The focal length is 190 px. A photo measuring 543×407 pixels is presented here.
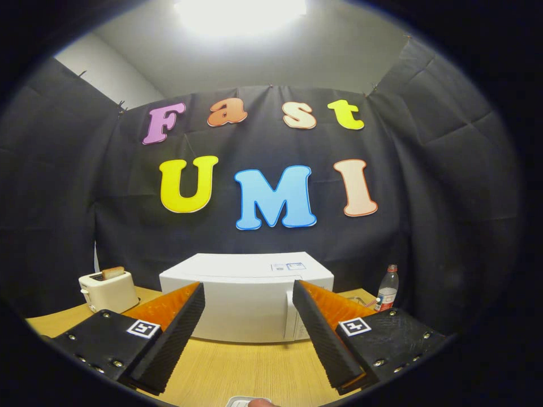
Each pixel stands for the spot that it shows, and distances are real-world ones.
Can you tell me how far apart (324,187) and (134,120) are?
1243mm

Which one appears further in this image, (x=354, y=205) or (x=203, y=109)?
(x=203, y=109)

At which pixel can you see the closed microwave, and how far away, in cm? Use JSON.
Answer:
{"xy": [245, 297], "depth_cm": 33.1}

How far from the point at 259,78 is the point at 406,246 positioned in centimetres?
255.5

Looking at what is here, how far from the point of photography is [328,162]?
2.629 feet

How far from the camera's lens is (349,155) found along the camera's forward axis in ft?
2.649

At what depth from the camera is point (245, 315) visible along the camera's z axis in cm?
32.8

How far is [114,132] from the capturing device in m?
0.806

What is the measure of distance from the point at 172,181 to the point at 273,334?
83.0cm

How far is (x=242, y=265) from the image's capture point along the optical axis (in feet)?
1.471

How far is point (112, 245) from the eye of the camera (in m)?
0.687

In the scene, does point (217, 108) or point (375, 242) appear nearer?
point (375, 242)

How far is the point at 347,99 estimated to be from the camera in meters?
0.936

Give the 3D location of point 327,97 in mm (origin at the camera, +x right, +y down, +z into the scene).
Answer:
(373, -756, 938)

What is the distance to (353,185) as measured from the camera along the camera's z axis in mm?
753

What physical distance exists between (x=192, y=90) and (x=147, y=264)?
8.813ft

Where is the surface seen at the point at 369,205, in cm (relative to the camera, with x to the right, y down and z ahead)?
(42.5, 0.5, 72.5)
